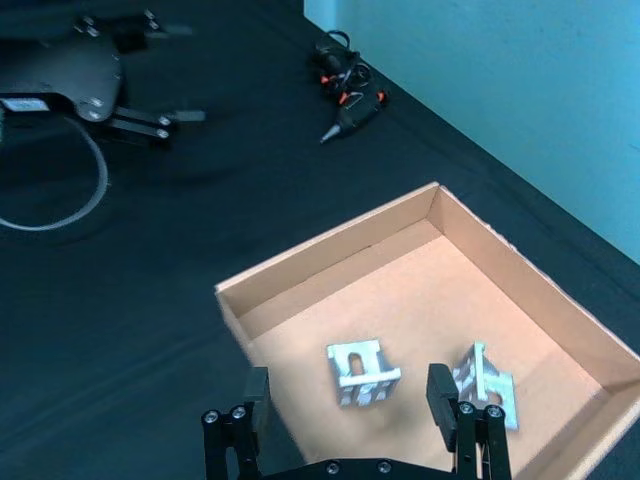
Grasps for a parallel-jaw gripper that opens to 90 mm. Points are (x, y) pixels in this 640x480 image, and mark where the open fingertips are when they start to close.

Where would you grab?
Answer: [[362, 371], [370, 419]]

